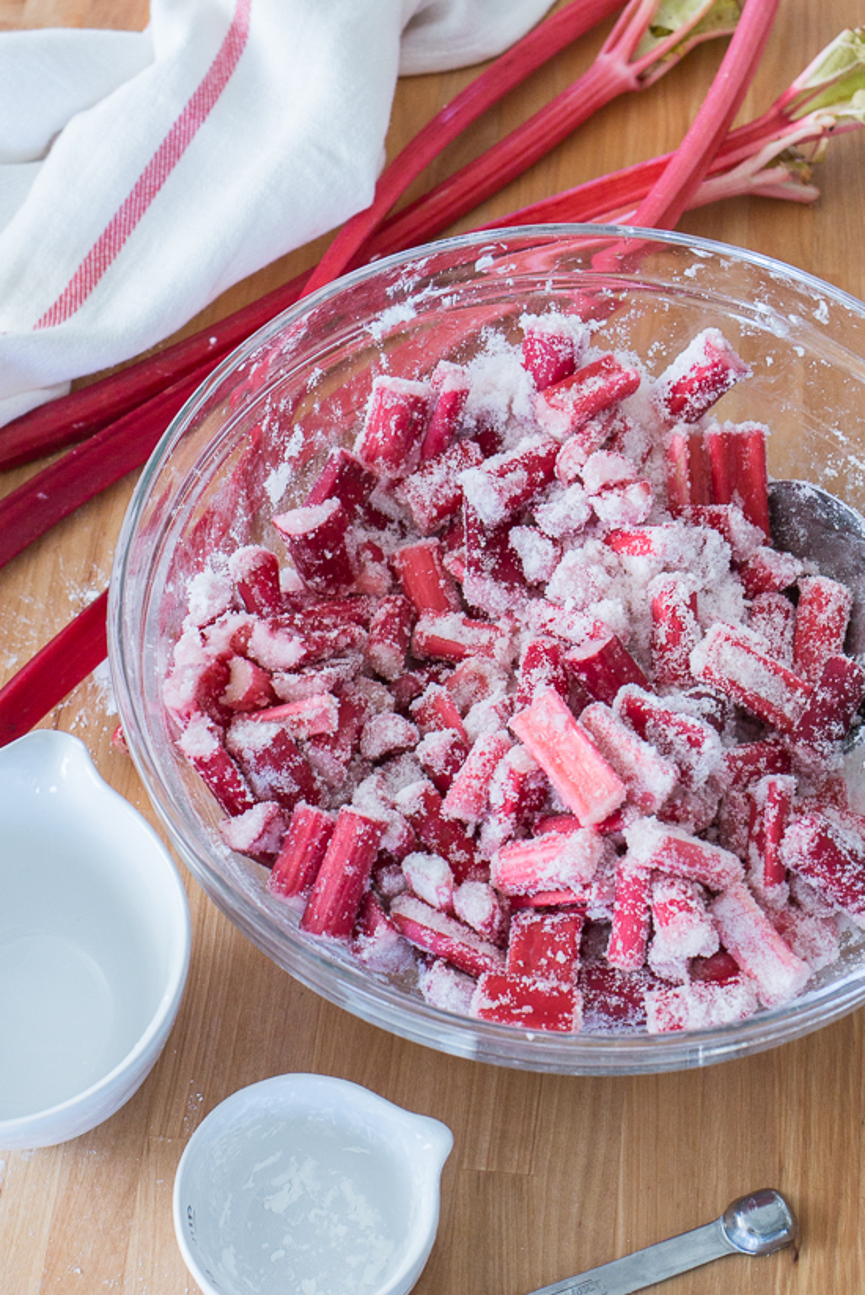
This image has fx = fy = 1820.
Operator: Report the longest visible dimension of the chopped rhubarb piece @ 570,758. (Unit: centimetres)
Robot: around 3.8 centimetres
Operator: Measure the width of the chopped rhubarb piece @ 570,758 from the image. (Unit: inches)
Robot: Best guess: 0.6 inches.
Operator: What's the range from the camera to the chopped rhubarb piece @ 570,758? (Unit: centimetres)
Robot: 50.7 centimetres or so.
